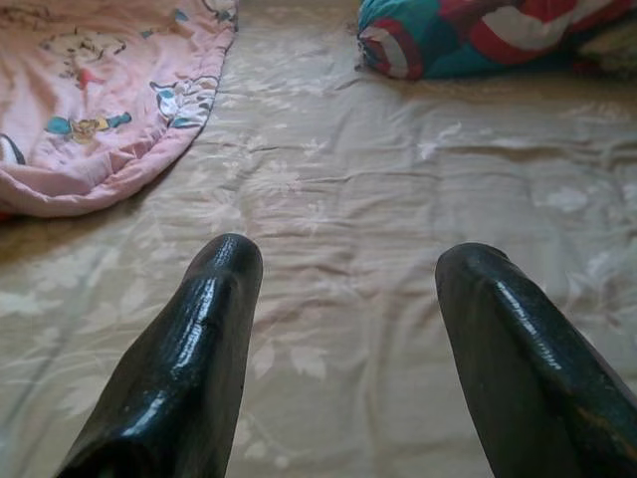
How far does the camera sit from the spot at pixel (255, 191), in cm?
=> Around 55.1cm.
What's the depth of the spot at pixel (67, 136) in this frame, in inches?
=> Roughly 23.1in from the viewpoint.
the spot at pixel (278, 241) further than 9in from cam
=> Yes.
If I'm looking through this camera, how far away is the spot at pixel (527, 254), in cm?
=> Close to 47.2cm.
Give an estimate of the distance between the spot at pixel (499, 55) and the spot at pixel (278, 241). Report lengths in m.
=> Estimated: 0.640m.
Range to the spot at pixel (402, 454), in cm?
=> Around 30.4cm.
